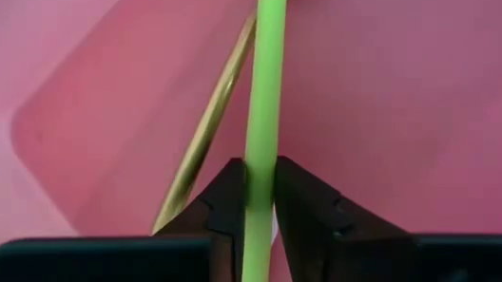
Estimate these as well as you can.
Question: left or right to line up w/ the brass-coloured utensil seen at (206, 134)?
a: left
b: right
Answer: a

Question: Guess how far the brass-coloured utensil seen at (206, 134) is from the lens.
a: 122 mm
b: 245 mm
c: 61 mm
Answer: a

